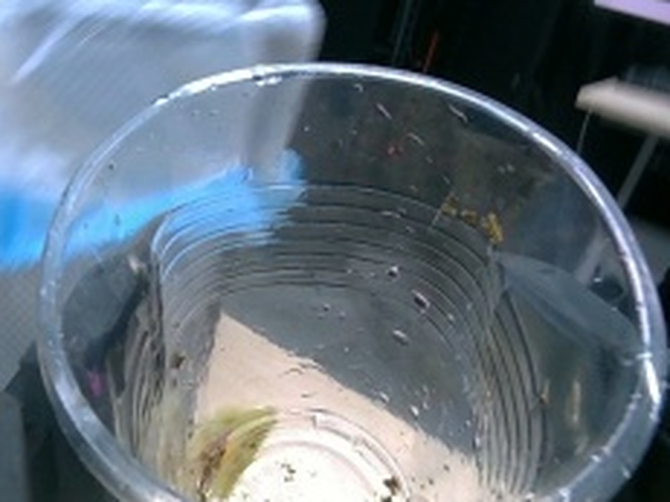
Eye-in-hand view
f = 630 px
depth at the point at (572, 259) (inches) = 3.8
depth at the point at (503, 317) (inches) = 4.6
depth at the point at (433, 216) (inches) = 5.1
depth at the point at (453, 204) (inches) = 4.9
